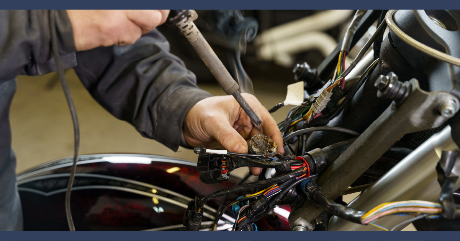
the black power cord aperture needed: 0.6 cm
